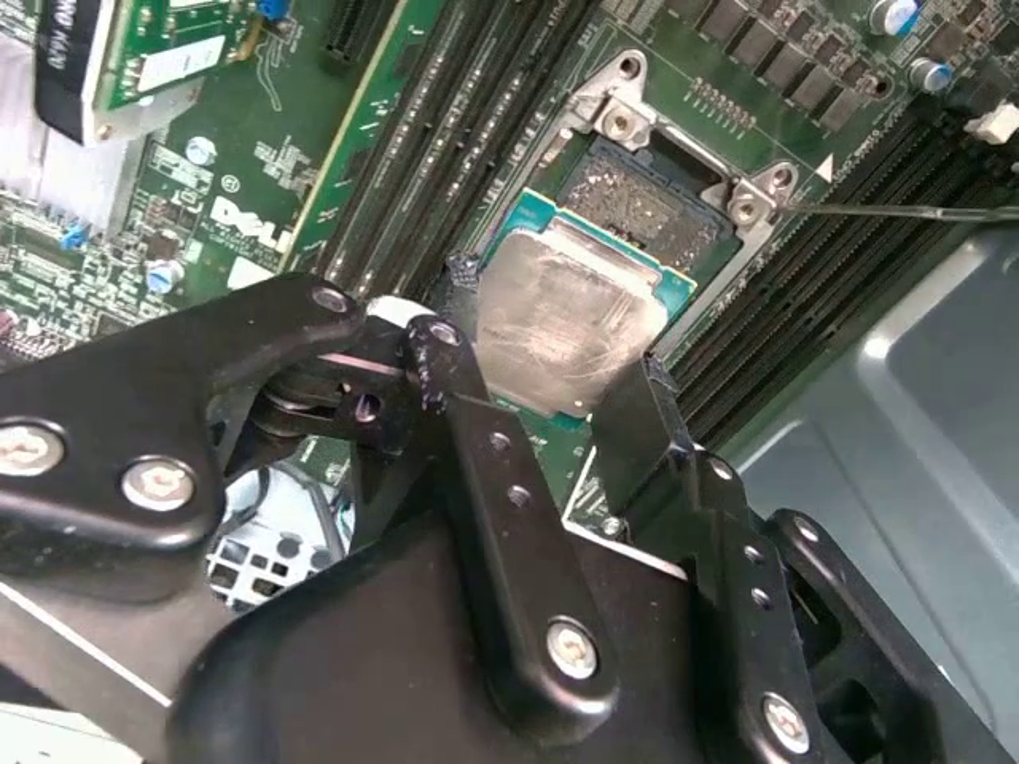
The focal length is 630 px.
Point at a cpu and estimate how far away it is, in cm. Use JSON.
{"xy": [566, 317], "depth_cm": 14.3}
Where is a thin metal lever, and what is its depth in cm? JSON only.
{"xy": [900, 209], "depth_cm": 18.8}
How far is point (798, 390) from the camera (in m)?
0.228
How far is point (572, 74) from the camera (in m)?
0.169
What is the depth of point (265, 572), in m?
0.287
